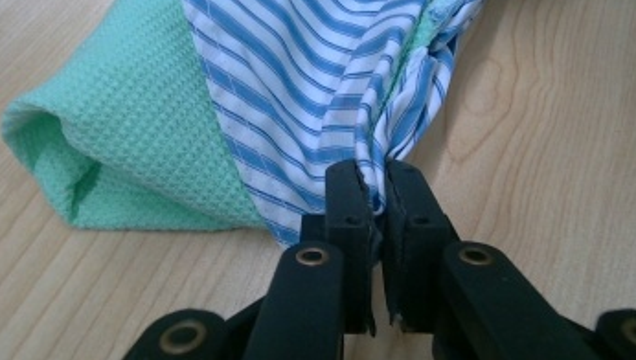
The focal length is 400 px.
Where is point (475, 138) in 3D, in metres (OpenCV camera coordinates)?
(0.052, -0.014, 0.129)

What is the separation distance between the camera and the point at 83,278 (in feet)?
0.409

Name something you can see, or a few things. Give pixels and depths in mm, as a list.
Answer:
- striped cloth (340, 70): 127 mm

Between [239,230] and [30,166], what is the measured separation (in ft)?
0.249

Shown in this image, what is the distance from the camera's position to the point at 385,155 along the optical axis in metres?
0.099

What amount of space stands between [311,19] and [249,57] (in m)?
0.036

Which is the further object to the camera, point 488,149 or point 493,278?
point 488,149

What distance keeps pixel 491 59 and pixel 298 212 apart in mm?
94

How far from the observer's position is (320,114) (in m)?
0.119

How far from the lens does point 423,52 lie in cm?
11.2

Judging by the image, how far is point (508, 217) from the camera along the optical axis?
118 millimetres

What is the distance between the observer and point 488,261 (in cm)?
6.8

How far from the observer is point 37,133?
129 mm

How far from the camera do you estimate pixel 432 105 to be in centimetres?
10.8

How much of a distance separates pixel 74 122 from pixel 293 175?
6.3 centimetres

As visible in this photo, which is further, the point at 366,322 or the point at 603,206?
the point at 603,206

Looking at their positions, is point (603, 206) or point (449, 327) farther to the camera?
point (603, 206)

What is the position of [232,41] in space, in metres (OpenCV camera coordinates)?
(-0.022, -0.036, 0.103)
